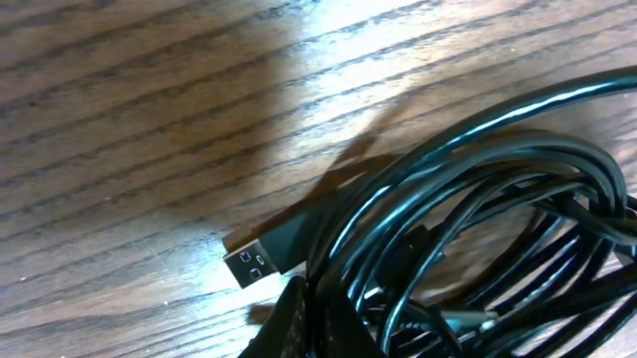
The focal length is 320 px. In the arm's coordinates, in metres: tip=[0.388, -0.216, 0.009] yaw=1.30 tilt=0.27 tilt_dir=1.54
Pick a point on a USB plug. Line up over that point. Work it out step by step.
USB plug: pixel (258, 263)
Going straight down, the gripper lands at: (305, 265)
Gap right in the picture: about -0.016 m
Gap up in the picture: about 0.004 m
Picture right, in the arm's axes = (cos(yaw), sin(yaw)) = (cos(1.30), sin(1.30)) = (0.267, 0.964)
Picture up, in the arm's axes = (-sin(yaw), cos(yaw)) = (-0.964, 0.267)
Move = gap right * picture right + gap up * picture up = -0.016 * (0.267, 0.964) + 0.004 * (-0.964, 0.267) = (-0.008, -0.014) m
Goal = tip + move = (0.388, -0.216) + (-0.008, -0.014) = (0.380, -0.230) m
Length of the move = sqrt((-0.008)^2 + (-0.014)^2) = 0.016 m
Lined up before the move (within 0.02 m)? 0.016 < 0.02, so yes
